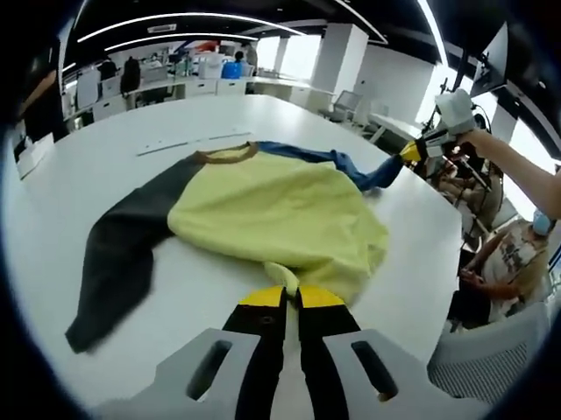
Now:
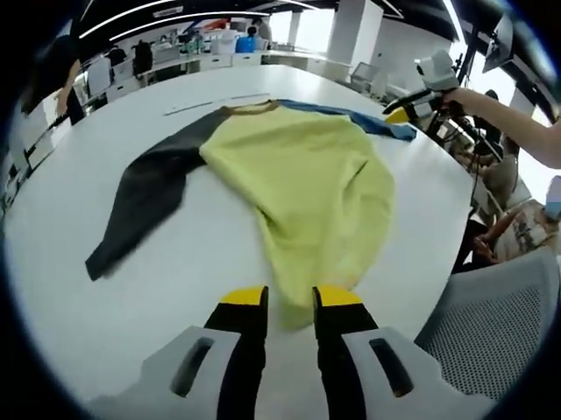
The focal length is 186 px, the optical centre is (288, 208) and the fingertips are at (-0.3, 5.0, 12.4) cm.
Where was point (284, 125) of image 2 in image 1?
[264, 177]
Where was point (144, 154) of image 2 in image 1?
[109, 212]
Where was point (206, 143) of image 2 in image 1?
[175, 206]
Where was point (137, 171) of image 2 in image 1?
[102, 234]
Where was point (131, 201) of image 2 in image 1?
[97, 277]
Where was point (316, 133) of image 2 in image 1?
[300, 185]
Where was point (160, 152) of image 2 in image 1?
[124, 214]
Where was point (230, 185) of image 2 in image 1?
[209, 256]
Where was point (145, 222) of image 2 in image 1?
[118, 307]
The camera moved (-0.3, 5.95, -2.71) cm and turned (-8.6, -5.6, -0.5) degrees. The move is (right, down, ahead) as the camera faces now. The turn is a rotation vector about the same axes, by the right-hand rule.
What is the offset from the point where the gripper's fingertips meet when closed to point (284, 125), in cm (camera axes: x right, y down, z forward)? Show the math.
Match in image 1: (264, 177)
Lens distortion: too large to triangulate
Depth ~ 27.4 cm
Right of the camera ~ -0.7 cm
Down from the camera ~ -13.1 cm
From the fingertips = (right, down, depth) - fingertips = (-0.7, -13.1, 27.4) - (-0.3, 5.0, 12.4) = (-0.4, -18.1, 15.0) cm
Between the fingers? no
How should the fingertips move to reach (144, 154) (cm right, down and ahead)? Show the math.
Match in image 1: (109, 212)
Lens distortion: too large to triangulate
Depth ~ 21.1 cm
Right of the camera ~ -22.0 cm
Down from the camera ~ -8.2 cm
From the fingertips = (right, down, depth) - fingertips = (-22.0, -8.2, 21.1) - (-0.3, 5.0, 12.4) = (-21.7, -13.2, 8.7) cm
Between the fingers? no
